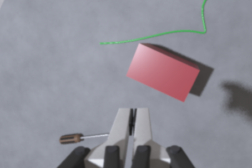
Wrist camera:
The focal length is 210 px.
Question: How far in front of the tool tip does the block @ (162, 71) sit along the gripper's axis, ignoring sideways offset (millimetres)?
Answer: 170mm

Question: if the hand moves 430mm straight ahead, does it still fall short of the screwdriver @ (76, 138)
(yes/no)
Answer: no

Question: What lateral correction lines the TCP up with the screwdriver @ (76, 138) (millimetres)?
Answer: left by 135mm

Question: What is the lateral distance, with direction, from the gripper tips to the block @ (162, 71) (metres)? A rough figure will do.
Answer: right by 0.03m

